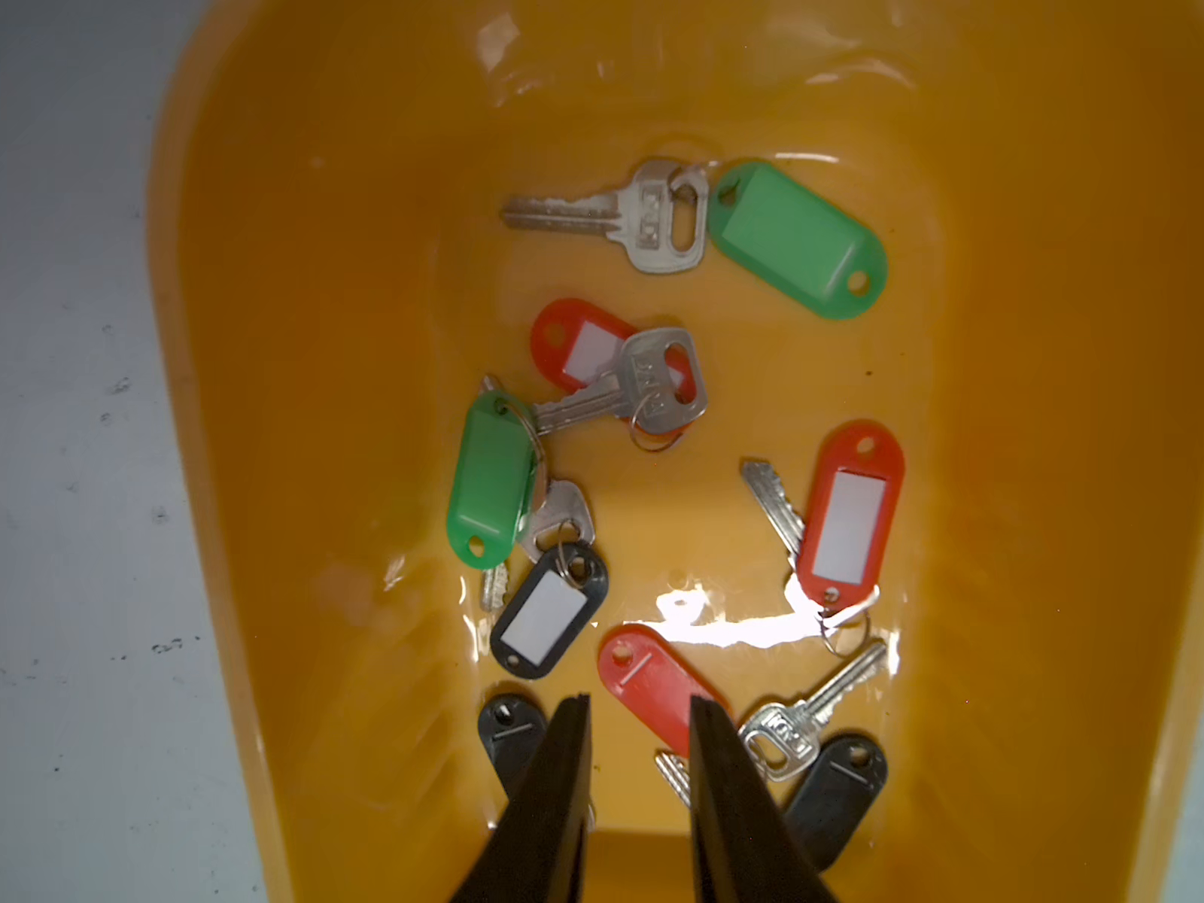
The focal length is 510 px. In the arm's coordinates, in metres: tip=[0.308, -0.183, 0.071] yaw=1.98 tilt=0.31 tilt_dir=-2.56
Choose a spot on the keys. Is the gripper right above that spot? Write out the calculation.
Keys: at (661, 382)
Where the gripper would land: (646, 588)
Offset right in the image ≈ 0.004 m
Offset up in the image ≈ 0.058 m
Image right, in the arm's axes = (cos(yaw), sin(yaw)) = (cos(1.98), sin(1.98)) = (-0.398, 0.917)
Image up, in the arm's axes = (-sin(yaw), cos(yaw)) = (-0.917, -0.398)
Move = offset right * image right + offset up * image up = 0.004 * (-0.398, 0.917) + 0.058 * (-0.917, -0.398) = (-0.055, -0.019) m
New position = tip + move = (0.308, -0.183) + (-0.055, -0.019) = (0.253, -0.202) m
Length of the move = sqrt((-0.055)^2 + (-0.019)^2) = 0.058 m
Lined up (within 0.02 m)? 0.058 >= 0.02, so no
